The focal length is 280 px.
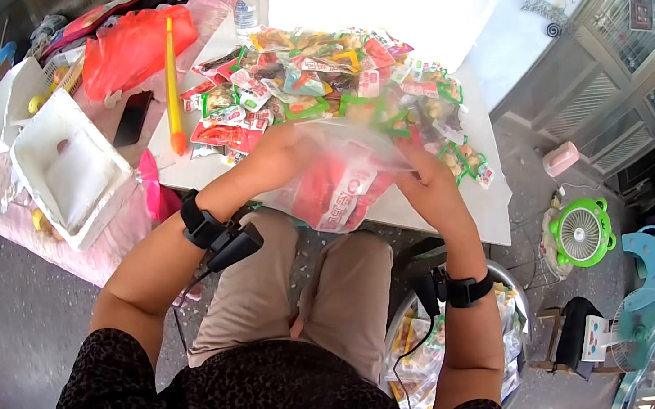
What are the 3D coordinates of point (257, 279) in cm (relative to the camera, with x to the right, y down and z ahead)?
(-11.6, 12.4, 43.4)

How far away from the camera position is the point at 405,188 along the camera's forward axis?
11.30 inches

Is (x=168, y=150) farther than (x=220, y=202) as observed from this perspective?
Yes

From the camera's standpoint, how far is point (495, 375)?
25.2 cm

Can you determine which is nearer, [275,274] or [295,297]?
[275,274]

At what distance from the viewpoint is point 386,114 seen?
20.64 inches

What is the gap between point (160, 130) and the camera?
0.475m

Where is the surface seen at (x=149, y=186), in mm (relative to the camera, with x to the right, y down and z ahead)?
(-330, -37, 435)

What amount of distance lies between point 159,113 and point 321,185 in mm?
507

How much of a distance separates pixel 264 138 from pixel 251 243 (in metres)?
0.116

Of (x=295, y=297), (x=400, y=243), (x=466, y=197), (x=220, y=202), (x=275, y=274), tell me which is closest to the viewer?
(x=220, y=202)

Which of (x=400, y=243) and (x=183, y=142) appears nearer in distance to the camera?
(x=183, y=142)

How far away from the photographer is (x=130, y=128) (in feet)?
1.721

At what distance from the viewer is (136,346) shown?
0.607ft

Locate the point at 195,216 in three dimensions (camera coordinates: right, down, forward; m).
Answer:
(-0.132, 0.012, 0.255)

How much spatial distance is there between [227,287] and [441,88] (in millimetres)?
676

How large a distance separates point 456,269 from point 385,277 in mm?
232

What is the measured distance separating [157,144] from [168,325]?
628 mm

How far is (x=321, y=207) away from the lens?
357 millimetres

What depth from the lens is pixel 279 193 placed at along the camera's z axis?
38.1cm

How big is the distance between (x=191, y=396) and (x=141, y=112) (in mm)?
638

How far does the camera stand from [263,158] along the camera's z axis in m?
0.265

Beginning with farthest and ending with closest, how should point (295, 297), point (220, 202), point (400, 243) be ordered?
point (400, 243)
point (295, 297)
point (220, 202)
